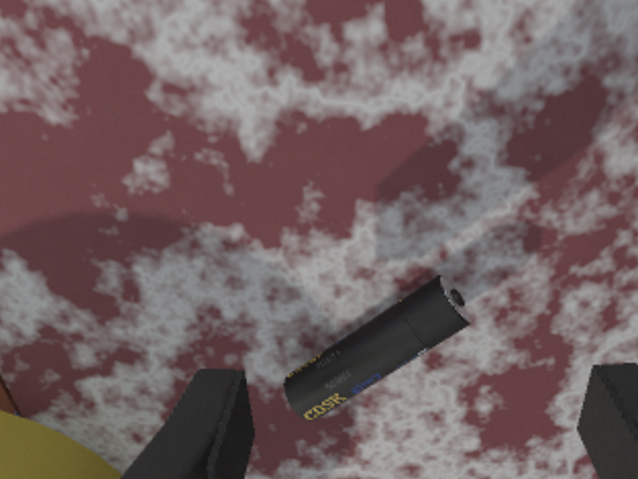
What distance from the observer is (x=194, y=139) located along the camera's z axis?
0.123m

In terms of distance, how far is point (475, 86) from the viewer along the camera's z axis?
0.370ft

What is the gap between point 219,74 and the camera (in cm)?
11.7

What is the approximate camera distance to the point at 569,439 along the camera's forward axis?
0.152 metres

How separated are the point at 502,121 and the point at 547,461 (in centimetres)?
10.9

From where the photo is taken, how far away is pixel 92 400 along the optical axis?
0.516 feet

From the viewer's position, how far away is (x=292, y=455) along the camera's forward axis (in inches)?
6.38

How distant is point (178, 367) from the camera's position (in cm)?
15.0

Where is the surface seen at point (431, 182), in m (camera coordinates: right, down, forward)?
(0.026, -0.013, 0.122)

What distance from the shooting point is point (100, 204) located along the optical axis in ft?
0.431

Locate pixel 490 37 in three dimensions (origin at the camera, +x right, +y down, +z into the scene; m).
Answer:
(0.035, -0.041, 0.109)
